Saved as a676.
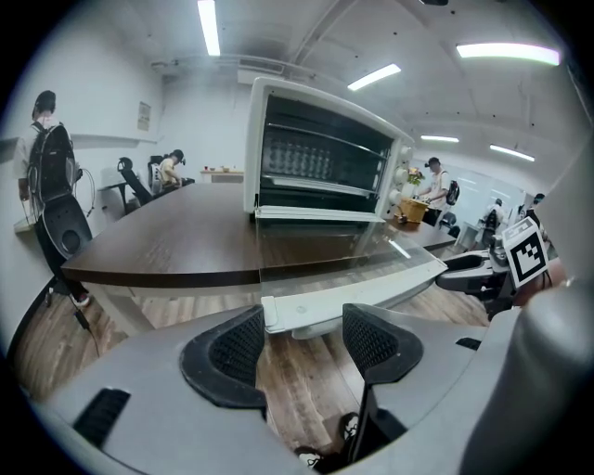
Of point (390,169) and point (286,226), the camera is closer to point (286,226).
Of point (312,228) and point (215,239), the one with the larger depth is point (312,228).
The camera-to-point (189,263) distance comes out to 6 inches.
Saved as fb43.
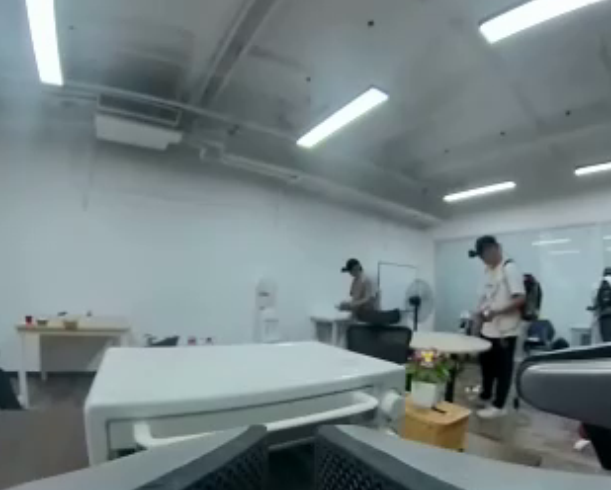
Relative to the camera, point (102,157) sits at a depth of 124 inches.
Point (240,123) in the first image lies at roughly 102 inches from the camera.
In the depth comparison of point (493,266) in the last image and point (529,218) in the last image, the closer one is point (493,266) in the last image.
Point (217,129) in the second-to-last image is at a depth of 97 inches.
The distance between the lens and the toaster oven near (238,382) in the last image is 12 inches.
